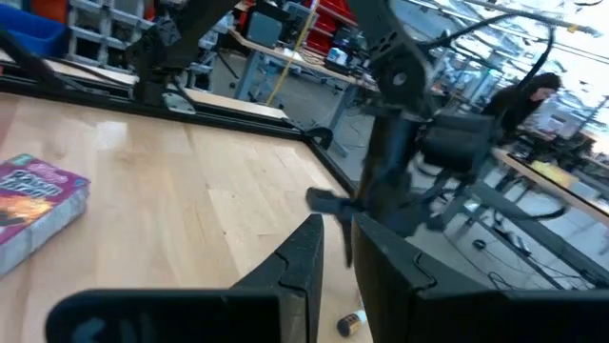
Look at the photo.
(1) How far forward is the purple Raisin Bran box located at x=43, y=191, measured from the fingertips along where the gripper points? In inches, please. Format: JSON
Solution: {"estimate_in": 6.8}
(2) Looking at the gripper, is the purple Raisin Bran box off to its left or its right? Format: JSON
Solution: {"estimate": "left"}
